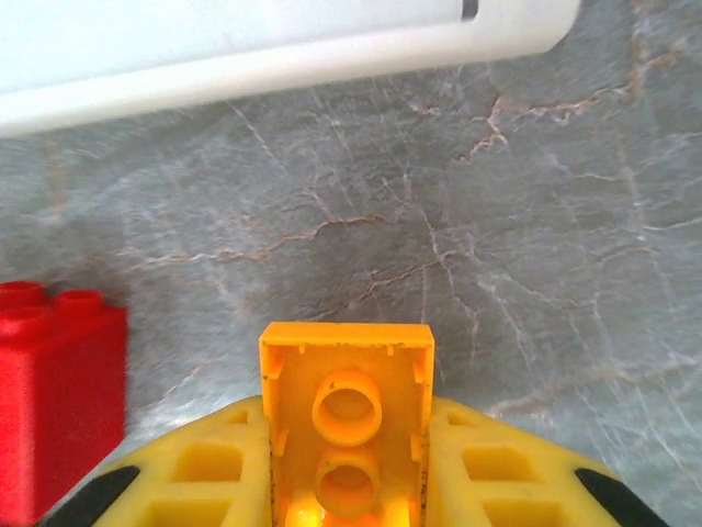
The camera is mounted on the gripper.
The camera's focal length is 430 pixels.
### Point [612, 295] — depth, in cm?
10.0

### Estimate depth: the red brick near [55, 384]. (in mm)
89

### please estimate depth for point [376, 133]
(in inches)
3.9

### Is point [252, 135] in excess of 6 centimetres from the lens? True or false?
true

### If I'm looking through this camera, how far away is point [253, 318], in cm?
10.8

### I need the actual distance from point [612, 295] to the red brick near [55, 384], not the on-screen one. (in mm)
125

